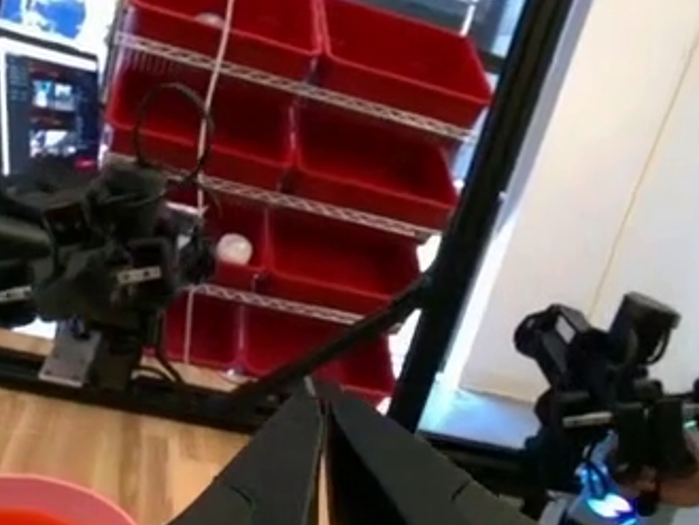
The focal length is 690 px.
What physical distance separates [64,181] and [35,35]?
0.26 metres

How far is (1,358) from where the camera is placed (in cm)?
77.5

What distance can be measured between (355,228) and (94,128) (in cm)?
125.7

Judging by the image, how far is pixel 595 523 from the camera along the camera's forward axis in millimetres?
2874

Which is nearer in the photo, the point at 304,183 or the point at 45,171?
the point at 45,171

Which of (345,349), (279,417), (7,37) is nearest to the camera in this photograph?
(279,417)

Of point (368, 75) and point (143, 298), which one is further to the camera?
point (368, 75)

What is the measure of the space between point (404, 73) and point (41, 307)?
6.839 ft

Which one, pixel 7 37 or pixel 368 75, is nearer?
pixel 7 37

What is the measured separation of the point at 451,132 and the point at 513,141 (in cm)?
159.7

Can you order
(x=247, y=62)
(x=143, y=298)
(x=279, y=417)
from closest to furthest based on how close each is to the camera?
1. (x=279, y=417)
2. (x=143, y=298)
3. (x=247, y=62)

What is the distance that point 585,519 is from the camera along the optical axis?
2.89m

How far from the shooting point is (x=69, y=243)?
24.40 inches

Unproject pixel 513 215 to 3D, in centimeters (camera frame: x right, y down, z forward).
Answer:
(74.3, -21.1, 336.9)

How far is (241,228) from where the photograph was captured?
2421 millimetres

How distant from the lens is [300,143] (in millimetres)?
2425

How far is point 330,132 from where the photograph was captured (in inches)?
97.17

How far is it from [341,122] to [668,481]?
1.85m

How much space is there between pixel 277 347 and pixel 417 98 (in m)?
0.96

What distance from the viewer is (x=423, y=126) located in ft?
7.95

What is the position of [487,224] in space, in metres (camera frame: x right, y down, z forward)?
(0.167, -0.046, 0.897)

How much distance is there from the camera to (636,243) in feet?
11.26

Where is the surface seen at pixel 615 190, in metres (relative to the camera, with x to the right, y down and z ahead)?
(1.193, -0.322, 3.375)
